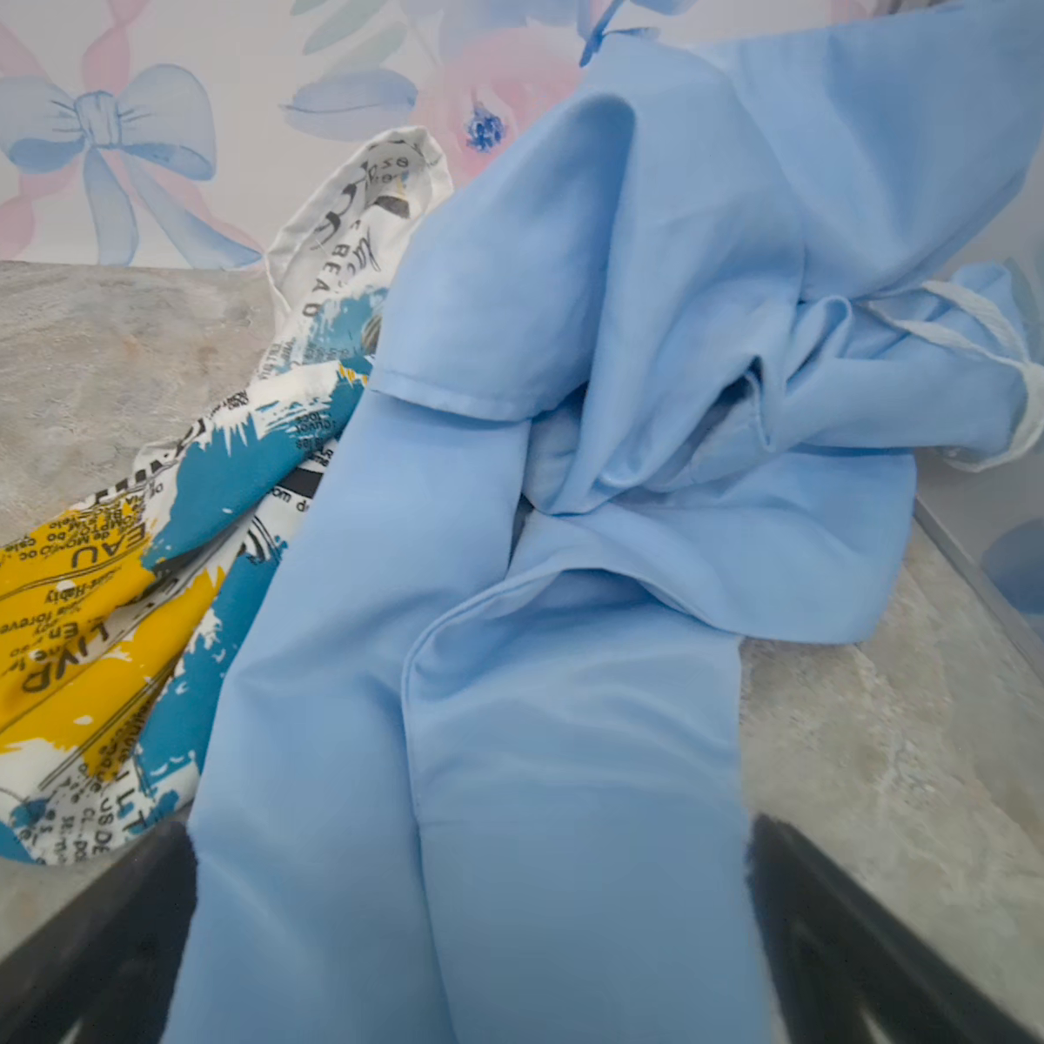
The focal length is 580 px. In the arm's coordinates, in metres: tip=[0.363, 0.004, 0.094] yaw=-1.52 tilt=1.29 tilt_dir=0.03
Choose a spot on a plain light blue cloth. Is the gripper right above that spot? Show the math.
Plain light blue cloth: pixel (469, 824)
Where the gripper would land: (458, 955)
Offset right in the picture ≈ 0.001 m
Offset up in the picture ≈ 0.025 m
Picture right, in the arm's axes = (cos(yaw), sin(yaw)) = (cos(-1.52), sin(-1.52)) = (0.051, -0.999)
Picture up, in the arm's axes = (-sin(yaw), cos(yaw)) = (0.999, 0.051)
Move = offset right × picture right + offset up × picture up = 0.001 × (0.051, -0.999) + 0.025 × (0.999, 0.051) = (0.025, 0.000) m
New position = tip + move = (0.363, 0.004) + (0.025, 0.000) = (0.388, 0.004) m
Distance to move = √(0.025² + 0.000²) = 0.025 m
Lined up (within 0.02 m)? 0.025 ≥ 0.02, so no
